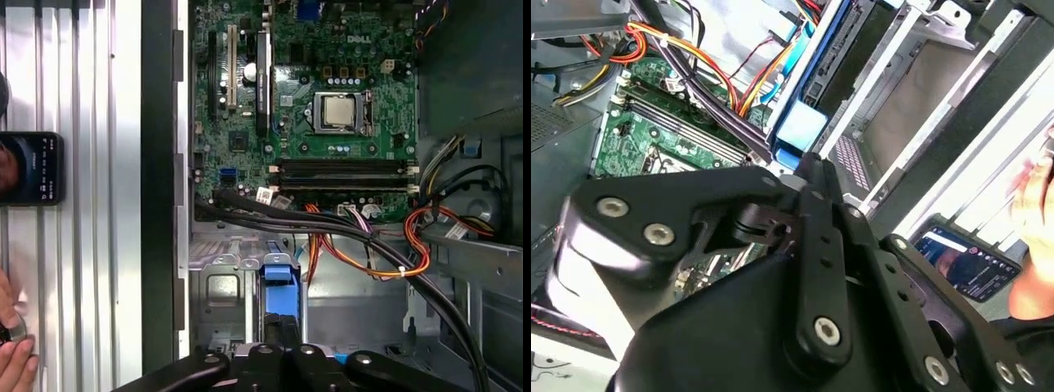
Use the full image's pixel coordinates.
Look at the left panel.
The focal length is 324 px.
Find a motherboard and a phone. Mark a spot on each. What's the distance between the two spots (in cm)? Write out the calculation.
Motherboard: at (311, 106), depth ~ 35.1 cm
Phone: at (33, 168), depth ~ 34.2 cm
Gap across the image ~ 30.6 cm
Depth gap = 35.1 - 34.2 = 0.9 cm
Total distance = sqrt(gap across the image**2 + depth gap**2) = sqrt(30.6**2 + 0.9**2) = 30.6 cm
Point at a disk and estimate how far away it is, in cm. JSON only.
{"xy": [282, 307], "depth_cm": 20.9}
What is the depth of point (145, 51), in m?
0.190
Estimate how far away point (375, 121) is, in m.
0.355
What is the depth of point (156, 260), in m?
0.190
